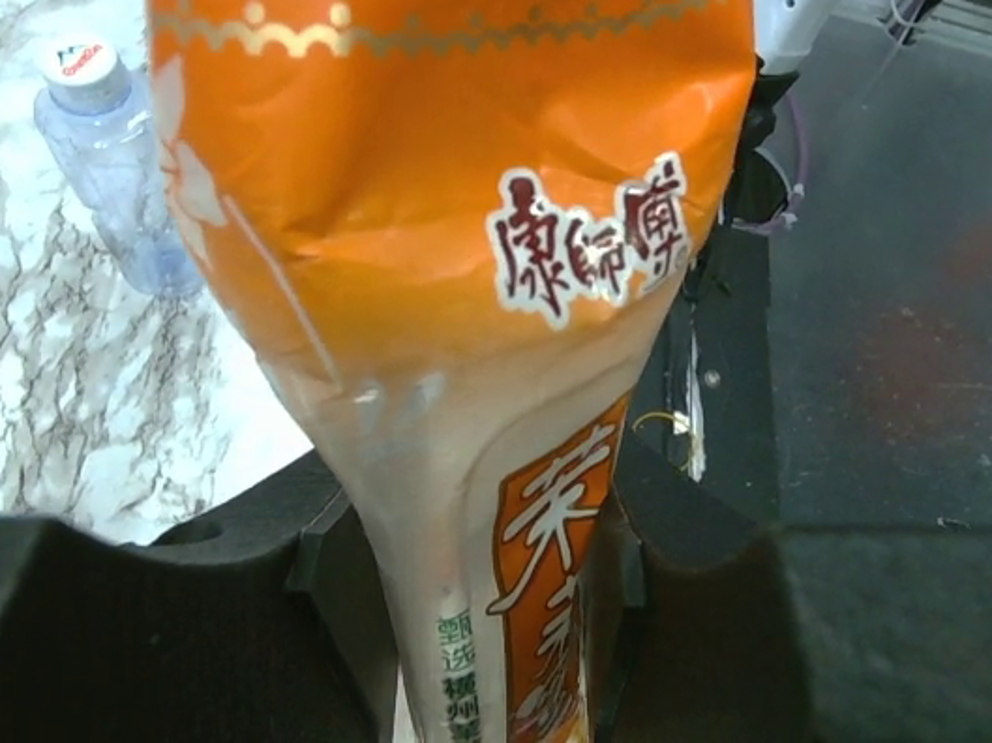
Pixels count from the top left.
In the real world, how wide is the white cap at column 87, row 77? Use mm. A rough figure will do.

31

